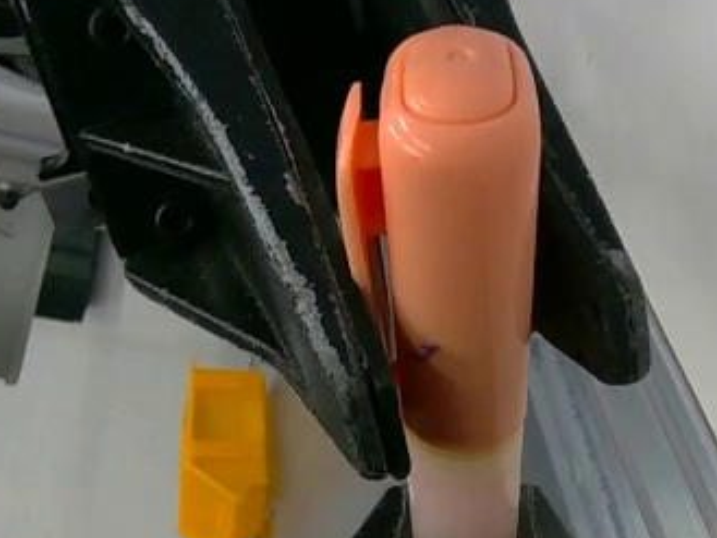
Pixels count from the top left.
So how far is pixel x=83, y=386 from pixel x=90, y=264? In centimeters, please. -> About 47 centimeters
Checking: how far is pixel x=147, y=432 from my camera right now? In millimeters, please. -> About 2715 millimeters
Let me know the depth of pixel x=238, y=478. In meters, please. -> About 0.83 meters
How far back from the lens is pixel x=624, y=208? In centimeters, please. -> About 40 centimeters
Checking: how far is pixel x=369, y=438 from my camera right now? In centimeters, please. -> About 8 centimeters
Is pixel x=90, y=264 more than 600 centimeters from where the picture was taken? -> Nope
